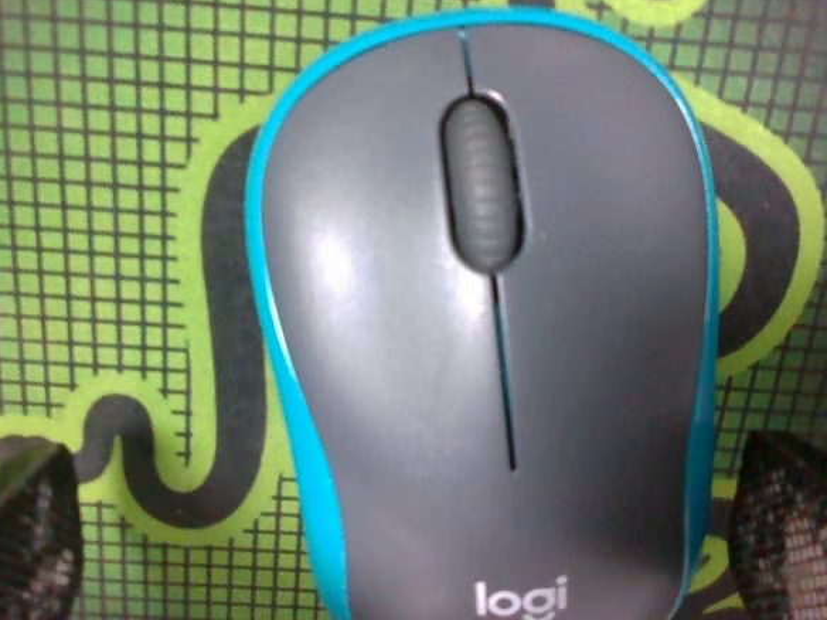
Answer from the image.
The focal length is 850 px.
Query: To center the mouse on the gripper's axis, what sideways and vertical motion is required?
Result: Right: 0.9 centimetres, up: 3.2 centimetres
